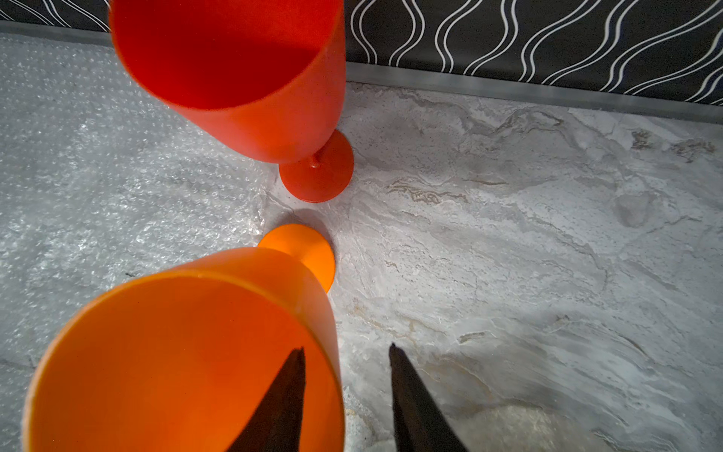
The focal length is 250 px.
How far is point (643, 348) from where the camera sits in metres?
0.217

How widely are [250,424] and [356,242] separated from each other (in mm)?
179

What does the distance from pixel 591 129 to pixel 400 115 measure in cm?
18.6

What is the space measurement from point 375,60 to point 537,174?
192mm

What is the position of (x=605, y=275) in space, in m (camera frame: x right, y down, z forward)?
(0.227, 0.044, 0.226)

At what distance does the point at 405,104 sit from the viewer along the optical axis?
0.256 metres

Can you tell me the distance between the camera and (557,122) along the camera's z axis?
0.812ft

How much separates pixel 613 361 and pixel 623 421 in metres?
0.045

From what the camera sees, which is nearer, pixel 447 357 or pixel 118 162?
pixel 447 357

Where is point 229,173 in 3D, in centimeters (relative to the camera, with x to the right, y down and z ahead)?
(-12.1, -4.5, 25.0)

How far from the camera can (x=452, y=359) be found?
0.726 ft

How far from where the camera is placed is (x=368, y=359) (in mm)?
224

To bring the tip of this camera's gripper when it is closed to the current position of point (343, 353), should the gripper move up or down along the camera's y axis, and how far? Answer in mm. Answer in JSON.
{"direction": "down", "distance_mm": 59}

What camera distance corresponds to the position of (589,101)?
250 mm

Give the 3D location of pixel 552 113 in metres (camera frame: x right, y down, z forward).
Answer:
(0.198, -0.100, 0.249)

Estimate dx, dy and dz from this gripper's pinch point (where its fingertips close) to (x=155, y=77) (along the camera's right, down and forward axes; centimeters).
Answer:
(-7.5, -10.2, 0.1)

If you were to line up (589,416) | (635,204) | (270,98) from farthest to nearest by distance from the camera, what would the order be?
1. (635,204)
2. (589,416)
3. (270,98)

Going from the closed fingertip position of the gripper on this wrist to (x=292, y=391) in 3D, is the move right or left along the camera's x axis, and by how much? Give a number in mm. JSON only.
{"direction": "left", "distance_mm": 18}

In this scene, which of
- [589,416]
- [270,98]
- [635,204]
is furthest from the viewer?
[635,204]

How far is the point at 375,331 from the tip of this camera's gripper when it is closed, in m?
0.139

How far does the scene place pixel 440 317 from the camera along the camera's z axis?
0.226m

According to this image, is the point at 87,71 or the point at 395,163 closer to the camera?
the point at 395,163

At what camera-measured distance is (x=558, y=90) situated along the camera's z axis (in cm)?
25.3

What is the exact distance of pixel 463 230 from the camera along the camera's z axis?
0.774 ft

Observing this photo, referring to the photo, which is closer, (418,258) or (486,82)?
(418,258)

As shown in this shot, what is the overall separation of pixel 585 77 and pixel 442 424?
32.7 cm

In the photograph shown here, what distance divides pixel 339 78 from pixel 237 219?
181mm
